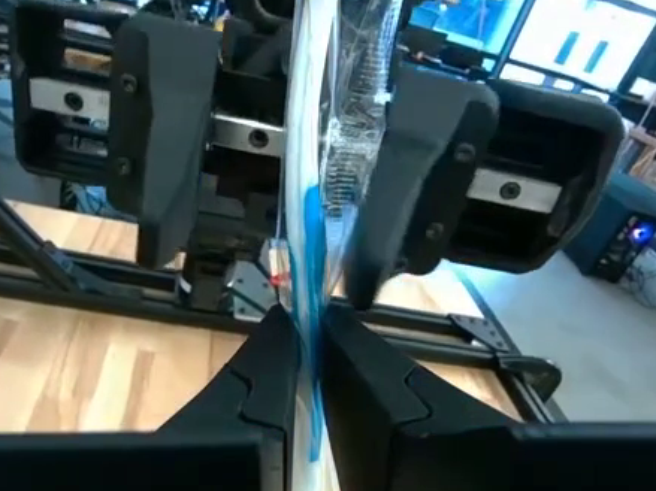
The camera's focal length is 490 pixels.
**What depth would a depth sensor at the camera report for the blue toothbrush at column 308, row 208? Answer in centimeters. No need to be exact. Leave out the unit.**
10

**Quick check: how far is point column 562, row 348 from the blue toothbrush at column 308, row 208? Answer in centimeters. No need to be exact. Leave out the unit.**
247

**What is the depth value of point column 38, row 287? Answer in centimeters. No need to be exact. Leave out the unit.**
45

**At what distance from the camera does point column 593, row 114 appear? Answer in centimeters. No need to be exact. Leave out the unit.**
16

